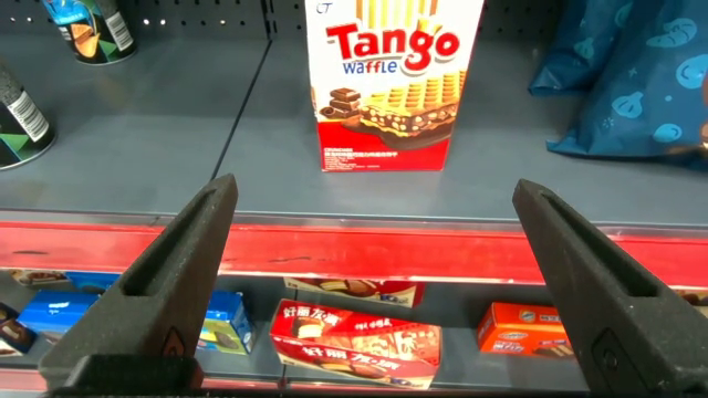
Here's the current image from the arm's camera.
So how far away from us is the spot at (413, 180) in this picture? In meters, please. About 0.278 m
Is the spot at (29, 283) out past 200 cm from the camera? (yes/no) No
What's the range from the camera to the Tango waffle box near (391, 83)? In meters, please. About 0.233 m
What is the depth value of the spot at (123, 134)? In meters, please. About 0.319 m
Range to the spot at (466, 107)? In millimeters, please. About 344 mm
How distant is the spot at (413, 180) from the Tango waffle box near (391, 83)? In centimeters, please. About 7.9 cm
